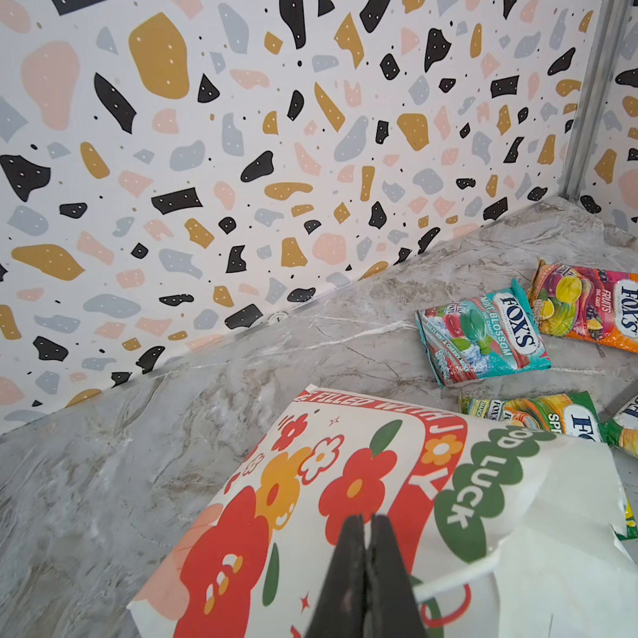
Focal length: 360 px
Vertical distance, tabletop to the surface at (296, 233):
10.0cm
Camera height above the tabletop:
38.1cm
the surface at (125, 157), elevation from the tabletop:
25.5cm
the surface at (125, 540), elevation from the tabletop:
0.0cm
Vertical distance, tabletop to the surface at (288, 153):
20.5cm
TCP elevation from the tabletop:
27.9cm
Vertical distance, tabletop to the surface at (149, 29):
34.6cm
